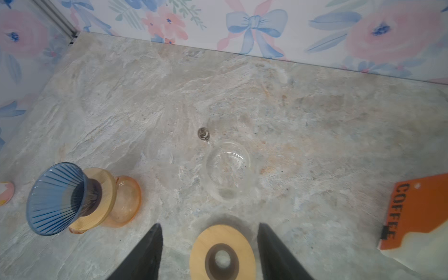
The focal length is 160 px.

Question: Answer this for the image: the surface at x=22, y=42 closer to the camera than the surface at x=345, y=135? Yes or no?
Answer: No

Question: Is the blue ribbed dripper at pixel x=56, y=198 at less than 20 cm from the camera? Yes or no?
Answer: No

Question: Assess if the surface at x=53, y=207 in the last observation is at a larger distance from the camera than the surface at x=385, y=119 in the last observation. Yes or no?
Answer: No

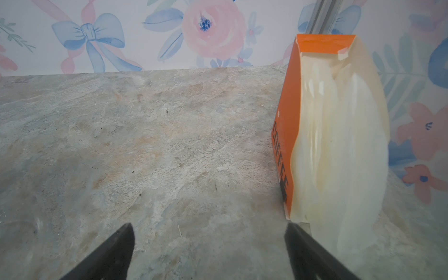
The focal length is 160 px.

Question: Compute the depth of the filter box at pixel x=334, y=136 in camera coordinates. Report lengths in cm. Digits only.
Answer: 12.7

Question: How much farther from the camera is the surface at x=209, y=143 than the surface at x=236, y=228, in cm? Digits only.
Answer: 7.3

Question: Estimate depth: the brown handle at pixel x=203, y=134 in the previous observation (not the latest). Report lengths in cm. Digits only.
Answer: 36.0

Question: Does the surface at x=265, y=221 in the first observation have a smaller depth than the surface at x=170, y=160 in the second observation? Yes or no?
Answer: No

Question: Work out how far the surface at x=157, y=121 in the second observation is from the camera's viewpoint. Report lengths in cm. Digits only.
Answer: 26.7

